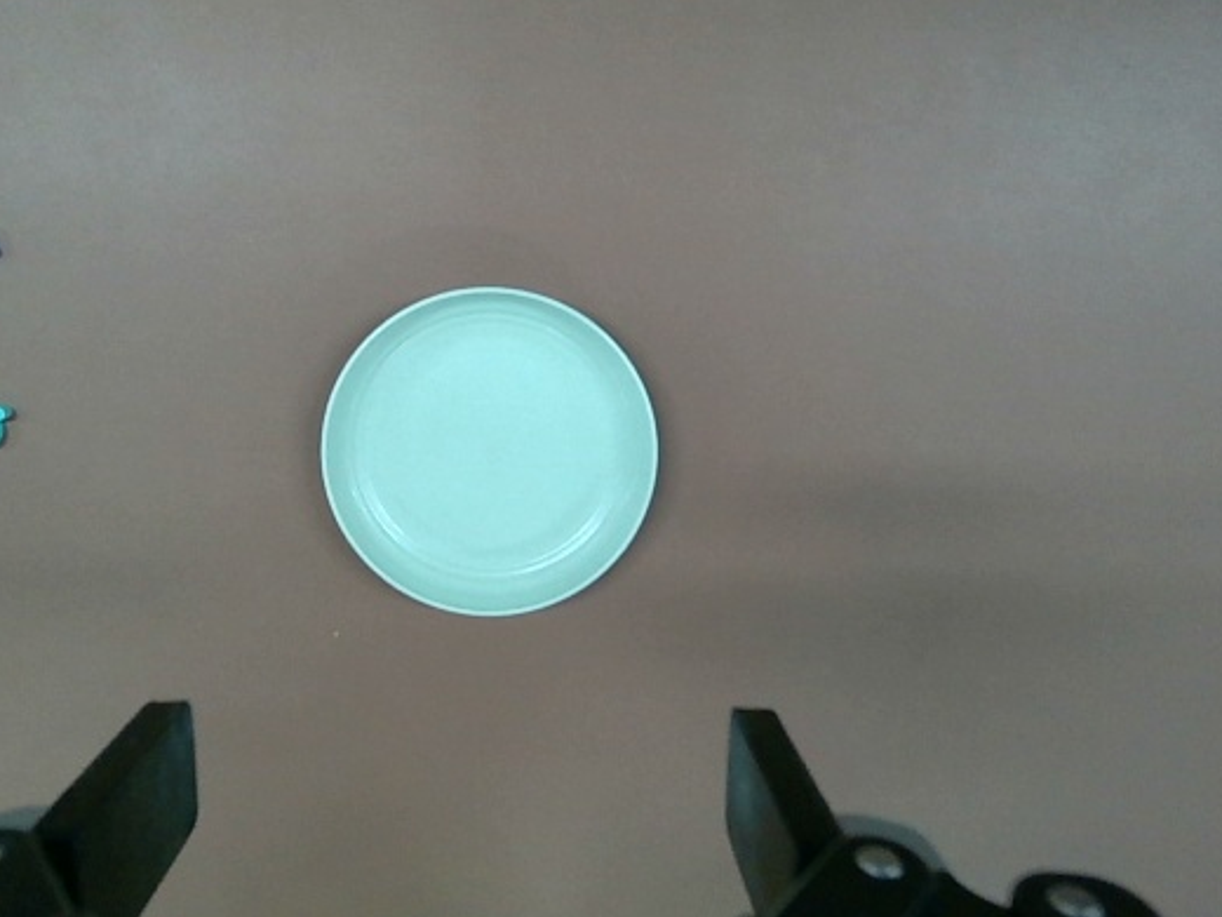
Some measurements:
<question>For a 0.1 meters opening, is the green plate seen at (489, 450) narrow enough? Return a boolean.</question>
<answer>False</answer>
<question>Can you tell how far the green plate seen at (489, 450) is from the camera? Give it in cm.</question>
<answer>It's roughly 55.8 centimeters from the lens.</answer>
